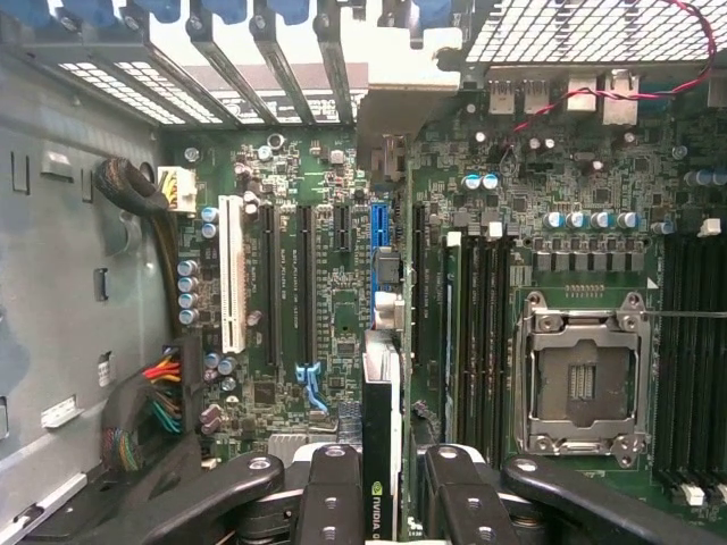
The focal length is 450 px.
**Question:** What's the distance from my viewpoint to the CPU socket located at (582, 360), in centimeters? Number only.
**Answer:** 25.2

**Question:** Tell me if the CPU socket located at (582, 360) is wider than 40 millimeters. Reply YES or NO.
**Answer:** YES

